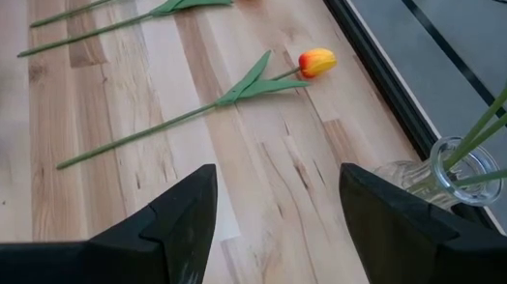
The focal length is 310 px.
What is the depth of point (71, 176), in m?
0.30
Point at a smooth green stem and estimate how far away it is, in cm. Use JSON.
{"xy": [70, 13], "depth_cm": 39.7}
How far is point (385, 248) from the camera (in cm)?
7.7
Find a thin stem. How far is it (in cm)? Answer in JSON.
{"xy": [50, 45], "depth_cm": 36.8}
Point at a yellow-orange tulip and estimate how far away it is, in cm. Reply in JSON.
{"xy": [317, 60], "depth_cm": 37.7}
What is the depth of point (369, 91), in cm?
40.1
